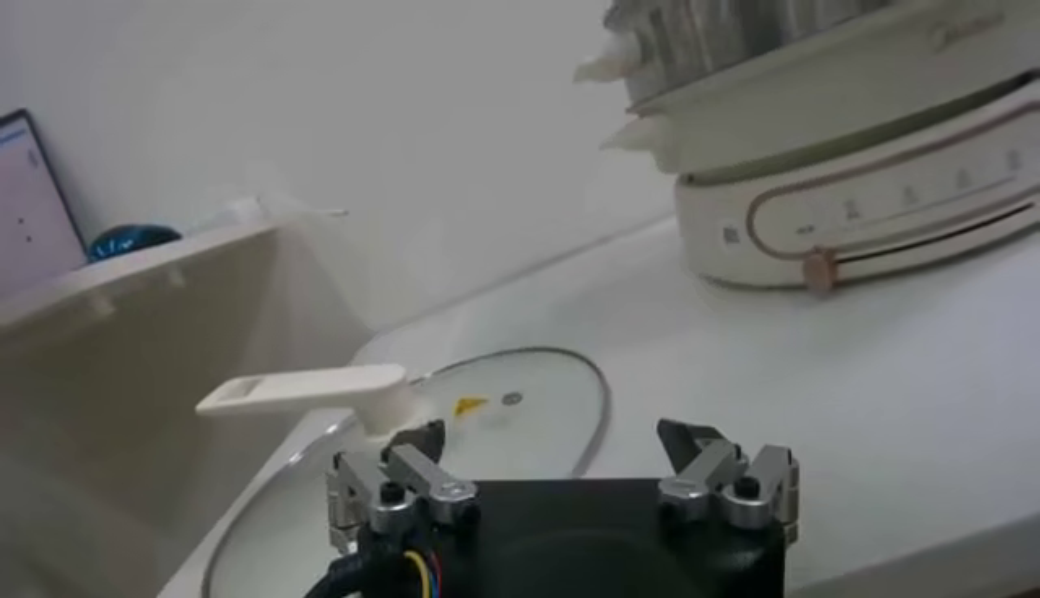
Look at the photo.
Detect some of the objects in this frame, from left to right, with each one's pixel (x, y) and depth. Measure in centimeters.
- blue computer mouse: [117, 241]; 53.2 cm
- glass pot lid: [525, 413]; 34.1 cm

